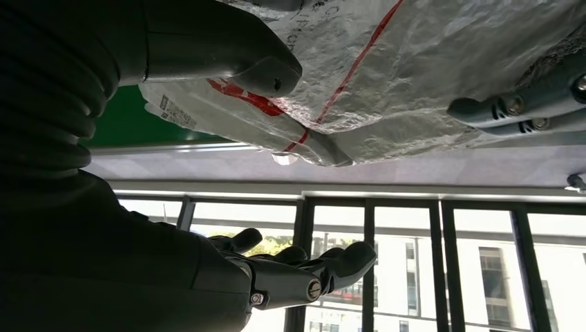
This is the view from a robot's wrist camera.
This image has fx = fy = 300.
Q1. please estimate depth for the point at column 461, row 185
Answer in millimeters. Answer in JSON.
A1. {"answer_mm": 2837}

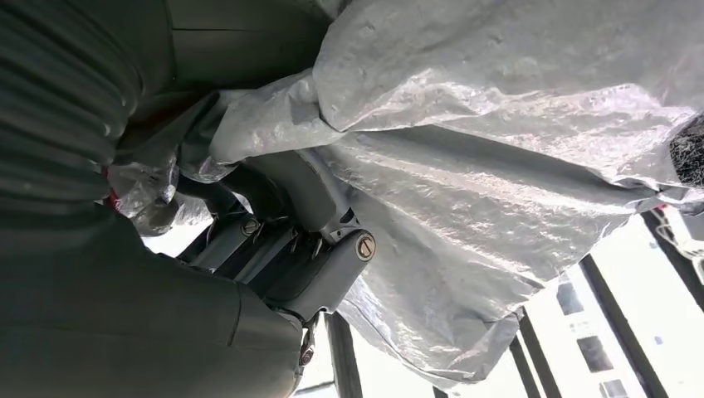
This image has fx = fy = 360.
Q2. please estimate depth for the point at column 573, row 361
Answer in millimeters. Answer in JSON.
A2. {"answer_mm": 2724}

